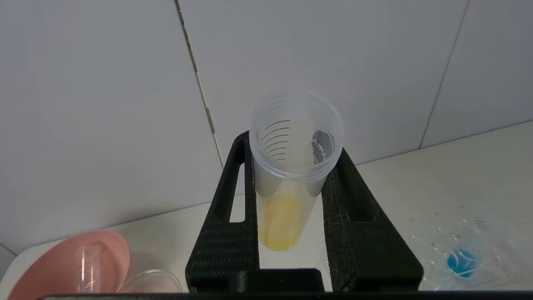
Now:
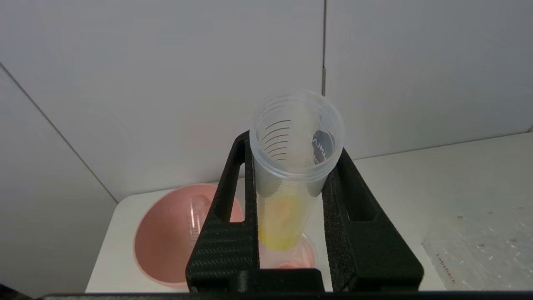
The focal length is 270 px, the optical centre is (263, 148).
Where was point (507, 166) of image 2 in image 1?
[397, 186]
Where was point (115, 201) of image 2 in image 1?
[14, 254]
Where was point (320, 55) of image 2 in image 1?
[199, 98]
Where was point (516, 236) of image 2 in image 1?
hidden
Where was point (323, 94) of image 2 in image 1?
[213, 132]
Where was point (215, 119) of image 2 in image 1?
[108, 163]
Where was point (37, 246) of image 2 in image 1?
out of view
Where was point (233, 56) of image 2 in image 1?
[111, 104]
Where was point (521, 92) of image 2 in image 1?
[398, 119]
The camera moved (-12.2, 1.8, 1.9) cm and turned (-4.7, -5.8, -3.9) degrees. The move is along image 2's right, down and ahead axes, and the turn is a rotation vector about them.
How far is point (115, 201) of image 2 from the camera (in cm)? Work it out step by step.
Same point in image 1: (14, 254)
Lens distortion: small
Without the rotation = (14, 254) rotated by (4.7, 5.8, 3.9) degrees = (60, 207)
Shift in x = 60 - 115 = -55 px
Pixels from centre = 60 - 263 = -203 px
Depth = (focal length * move right - pixels from centre * move ahead) / shift = (270 * (-12.2) - (-203) * 1.9) / (-55) = (-3294 - (-385.7)) / (-55) = -2908.3 / (-55) = 52.9 cm
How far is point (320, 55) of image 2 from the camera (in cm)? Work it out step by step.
Same point in image 1: (199, 98)
Lens distortion: small
Without the rotation = (199, 98) rotated by (4.7, 5.8, 3.9) degrees = (231, 72)
Shift in x = 231 - 320 = -89 px
Pixels from centre = 231 - 263 = -32 px
Depth = (focal length * move right - pixels from centre * move ahead) / shift = (270 * (-12.2) - (-32) * 1.9) / (-89) = (-3294 - (-60.8)) / (-89) = -3233.2 / (-89) = 36.3 cm
